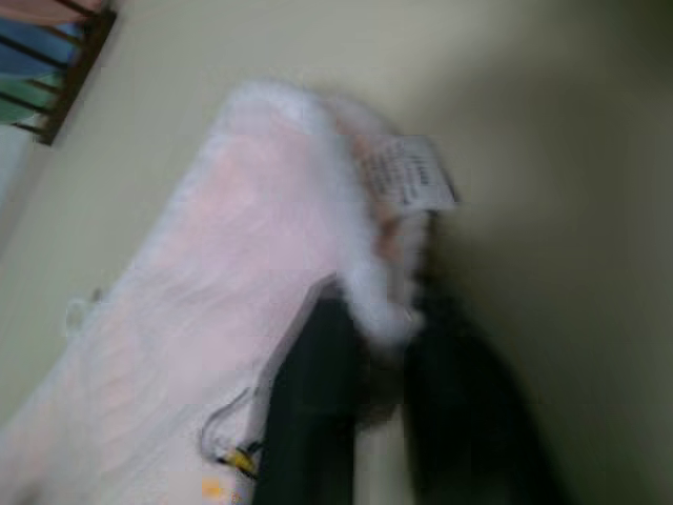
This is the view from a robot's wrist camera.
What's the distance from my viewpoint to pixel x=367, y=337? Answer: 0.069 m
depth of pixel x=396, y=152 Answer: 0.098 m
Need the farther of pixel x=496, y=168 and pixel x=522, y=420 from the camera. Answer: pixel x=496, y=168
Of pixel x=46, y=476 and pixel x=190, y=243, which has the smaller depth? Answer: pixel x=190, y=243
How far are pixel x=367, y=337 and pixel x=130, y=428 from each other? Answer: 0.126 m
